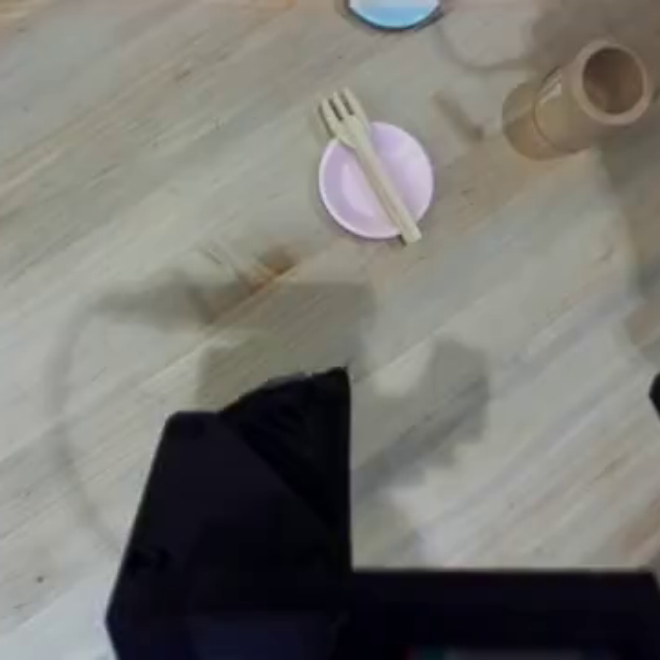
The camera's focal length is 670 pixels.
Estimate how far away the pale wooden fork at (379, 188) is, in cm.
46.0
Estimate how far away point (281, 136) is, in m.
0.454
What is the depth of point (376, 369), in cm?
46.1
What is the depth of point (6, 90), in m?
0.425
